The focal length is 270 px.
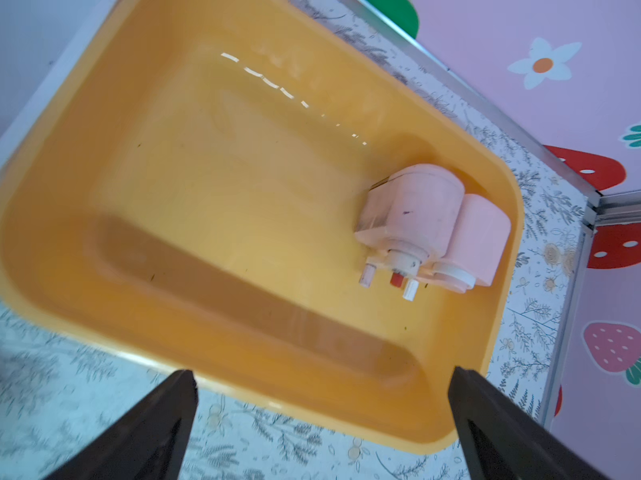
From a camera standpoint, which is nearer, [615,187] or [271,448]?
[271,448]

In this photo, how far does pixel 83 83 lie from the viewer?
16.2cm

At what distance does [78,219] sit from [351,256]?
9.07 inches

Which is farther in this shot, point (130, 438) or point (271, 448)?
point (271, 448)

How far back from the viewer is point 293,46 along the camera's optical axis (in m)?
0.224

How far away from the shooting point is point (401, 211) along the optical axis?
0.690ft

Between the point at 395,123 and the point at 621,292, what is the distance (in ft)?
1.411

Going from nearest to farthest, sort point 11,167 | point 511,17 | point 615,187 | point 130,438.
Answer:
point 130,438, point 11,167, point 511,17, point 615,187

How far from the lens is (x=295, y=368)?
235 mm

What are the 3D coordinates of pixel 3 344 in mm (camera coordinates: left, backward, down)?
(231, -199, 71)

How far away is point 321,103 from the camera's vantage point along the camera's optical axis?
268 mm

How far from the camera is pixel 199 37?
23.8cm

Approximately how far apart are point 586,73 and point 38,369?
578 mm

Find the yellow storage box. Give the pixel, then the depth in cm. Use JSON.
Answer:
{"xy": [46, 232], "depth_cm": 17.3}

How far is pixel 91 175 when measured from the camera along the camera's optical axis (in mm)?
203

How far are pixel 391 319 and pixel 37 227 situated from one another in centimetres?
29.0

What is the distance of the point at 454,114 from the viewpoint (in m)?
0.333

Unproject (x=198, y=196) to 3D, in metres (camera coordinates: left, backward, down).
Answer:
(0.109, -0.241, -0.037)
